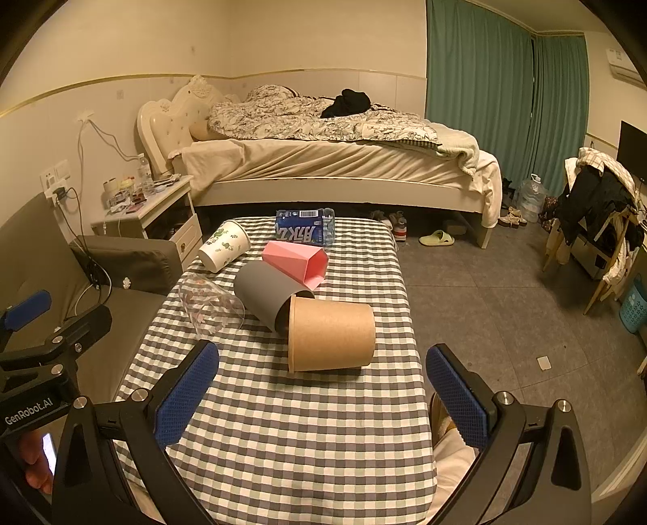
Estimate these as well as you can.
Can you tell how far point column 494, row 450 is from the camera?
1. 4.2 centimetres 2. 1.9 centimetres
1
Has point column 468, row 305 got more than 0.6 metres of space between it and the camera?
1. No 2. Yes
2
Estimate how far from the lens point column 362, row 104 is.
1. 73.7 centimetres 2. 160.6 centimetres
2
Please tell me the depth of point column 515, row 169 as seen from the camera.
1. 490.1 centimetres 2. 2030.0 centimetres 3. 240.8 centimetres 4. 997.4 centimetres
3
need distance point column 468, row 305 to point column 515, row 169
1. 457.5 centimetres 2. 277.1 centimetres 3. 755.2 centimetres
2
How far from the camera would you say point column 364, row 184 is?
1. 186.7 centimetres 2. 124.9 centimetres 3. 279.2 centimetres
2
